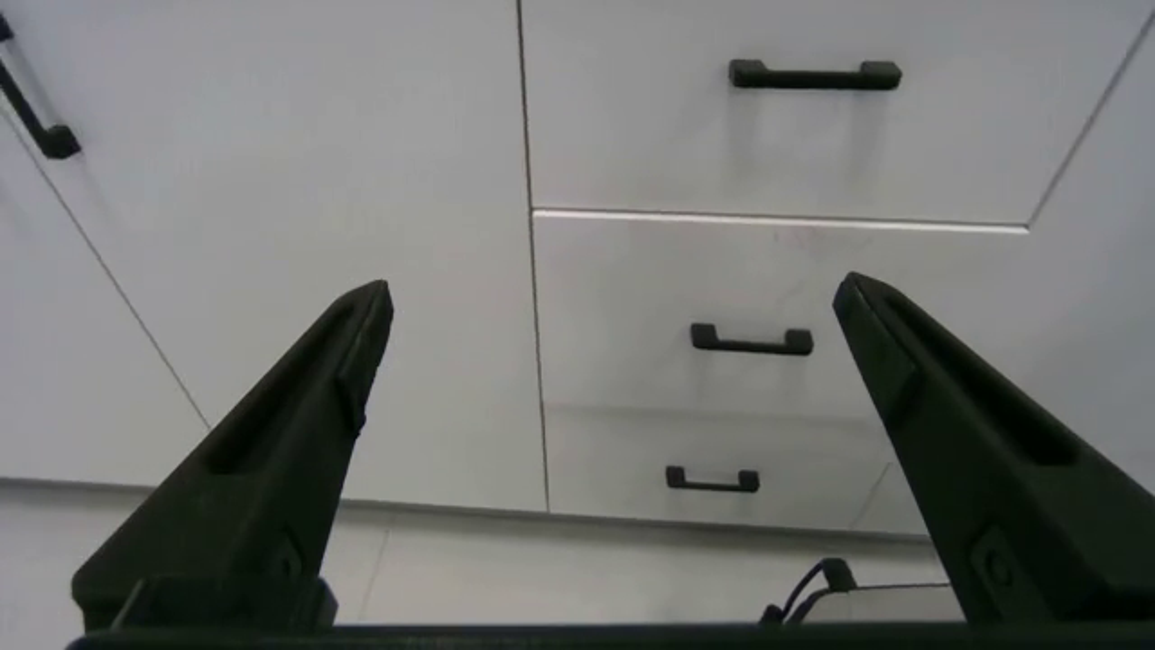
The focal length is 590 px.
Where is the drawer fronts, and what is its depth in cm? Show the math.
Position in the image: (776, 109)
Endpoints: (535, 111), (1087, 111)
Span in pixels = 1087 - 535 = 552 px
Actual span ~ 36.1 cm
Depth = focal length * actual span / span in pixels = 590 * 36.1 / 552 = 38.6 cm
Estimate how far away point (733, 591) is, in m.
0.71
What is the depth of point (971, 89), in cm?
37.4
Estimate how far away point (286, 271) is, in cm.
48.9
